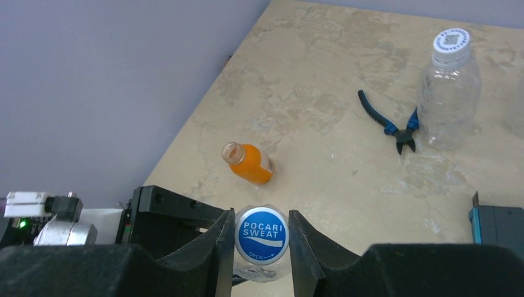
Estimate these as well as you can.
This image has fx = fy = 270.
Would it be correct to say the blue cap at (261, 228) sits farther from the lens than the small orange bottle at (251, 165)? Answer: No
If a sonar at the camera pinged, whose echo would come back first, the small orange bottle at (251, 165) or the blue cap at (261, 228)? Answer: The blue cap
